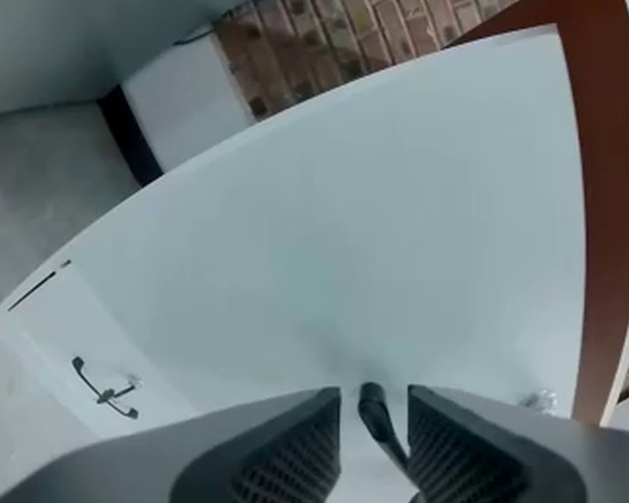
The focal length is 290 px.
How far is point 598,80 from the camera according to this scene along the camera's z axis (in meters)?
0.099

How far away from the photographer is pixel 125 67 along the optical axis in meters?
0.579

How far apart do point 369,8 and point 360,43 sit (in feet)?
0.279

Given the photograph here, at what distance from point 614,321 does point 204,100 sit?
0.807m

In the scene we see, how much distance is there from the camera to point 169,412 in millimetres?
343

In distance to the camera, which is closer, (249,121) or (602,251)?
(602,251)

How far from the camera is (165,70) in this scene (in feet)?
2.058

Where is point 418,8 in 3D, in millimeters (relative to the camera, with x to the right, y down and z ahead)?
(209, -553, 520)

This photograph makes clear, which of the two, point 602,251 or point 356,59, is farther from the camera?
point 356,59

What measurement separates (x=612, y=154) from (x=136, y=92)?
0.892m

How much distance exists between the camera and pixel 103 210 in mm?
618

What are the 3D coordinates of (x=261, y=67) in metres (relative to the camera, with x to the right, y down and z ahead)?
(-0.138, -0.427, 0.631)

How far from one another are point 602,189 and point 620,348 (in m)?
0.132

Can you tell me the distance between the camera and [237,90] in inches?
25.54

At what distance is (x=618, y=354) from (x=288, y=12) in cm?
81.7

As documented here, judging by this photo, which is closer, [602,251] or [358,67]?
[602,251]

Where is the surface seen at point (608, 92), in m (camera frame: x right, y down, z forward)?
(0.153, -0.088, 0.096)

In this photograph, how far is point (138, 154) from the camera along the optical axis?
0.708 m

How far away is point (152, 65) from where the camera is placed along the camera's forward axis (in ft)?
2.049

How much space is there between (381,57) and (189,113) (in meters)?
0.467

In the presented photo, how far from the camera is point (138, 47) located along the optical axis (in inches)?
20.62
